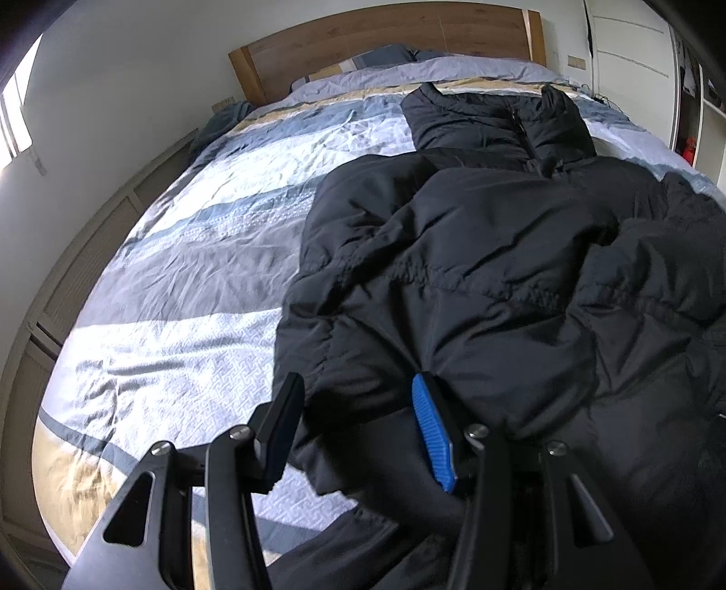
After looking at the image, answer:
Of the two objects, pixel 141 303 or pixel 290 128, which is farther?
pixel 290 128

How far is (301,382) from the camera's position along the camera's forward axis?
108 millimetres

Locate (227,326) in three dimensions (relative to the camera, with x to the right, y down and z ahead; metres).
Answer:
(-0.121, 0.019, 0.236)

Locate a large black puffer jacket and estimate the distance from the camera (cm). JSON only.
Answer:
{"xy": [475, 254], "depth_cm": 12.0}

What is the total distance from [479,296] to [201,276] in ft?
1.007

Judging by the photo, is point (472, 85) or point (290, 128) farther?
point (472, 85)

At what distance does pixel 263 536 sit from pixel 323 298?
153 mm

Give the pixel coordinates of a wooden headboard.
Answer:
(386, 40)

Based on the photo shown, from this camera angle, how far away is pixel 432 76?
0.891 m

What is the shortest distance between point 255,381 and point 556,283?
0.661ft

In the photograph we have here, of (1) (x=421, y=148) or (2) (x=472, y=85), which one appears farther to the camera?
(2) (x=472, y=85)

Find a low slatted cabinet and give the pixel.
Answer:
[81,272]

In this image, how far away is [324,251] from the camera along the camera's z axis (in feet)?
0.500

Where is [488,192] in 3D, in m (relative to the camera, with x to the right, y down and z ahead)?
(0.069, -0.061, 0.129)

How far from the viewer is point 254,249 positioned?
305mm

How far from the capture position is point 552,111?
23.9cm

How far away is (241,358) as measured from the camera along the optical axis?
21.0 cm

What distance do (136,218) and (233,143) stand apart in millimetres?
692

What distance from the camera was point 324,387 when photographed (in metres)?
0.116

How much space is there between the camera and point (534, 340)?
3.91 inches
